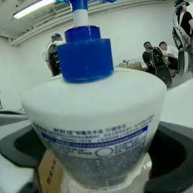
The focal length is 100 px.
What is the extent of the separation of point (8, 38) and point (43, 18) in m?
1.410

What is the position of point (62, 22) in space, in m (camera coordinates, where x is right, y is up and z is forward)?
(-1.116, 2.265, 2.424)

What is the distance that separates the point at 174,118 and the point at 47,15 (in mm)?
3478

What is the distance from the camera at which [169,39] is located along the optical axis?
2.835 meters

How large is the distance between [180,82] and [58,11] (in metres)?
3.601

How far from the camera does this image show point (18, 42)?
2401 millimetres

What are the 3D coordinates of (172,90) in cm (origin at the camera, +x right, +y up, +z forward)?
(65.8, 2.2, 73.4)

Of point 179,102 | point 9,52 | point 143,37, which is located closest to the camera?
point 179,102

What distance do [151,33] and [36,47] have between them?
417.2cm

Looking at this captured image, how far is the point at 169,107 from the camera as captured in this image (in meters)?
0.581

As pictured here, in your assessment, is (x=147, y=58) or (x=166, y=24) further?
(x=166, y=24)

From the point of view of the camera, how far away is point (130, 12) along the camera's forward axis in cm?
253.7

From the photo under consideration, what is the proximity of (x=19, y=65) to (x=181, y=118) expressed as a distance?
13.278 ft

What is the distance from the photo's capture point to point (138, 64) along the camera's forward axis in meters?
2.305

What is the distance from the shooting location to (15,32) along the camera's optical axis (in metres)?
2.242

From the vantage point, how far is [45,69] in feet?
10.002

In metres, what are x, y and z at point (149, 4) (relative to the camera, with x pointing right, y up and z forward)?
(2.032, 3.343, 2.380)

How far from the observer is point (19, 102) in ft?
8.593

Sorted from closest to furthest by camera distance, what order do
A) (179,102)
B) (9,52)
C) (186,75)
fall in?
(179,102) → (186,75) → (9,52)

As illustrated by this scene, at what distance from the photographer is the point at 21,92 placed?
2.743m

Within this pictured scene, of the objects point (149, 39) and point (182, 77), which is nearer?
point (182, 77)

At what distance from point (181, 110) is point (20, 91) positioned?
12.064ft

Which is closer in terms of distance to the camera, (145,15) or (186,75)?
(186,75)
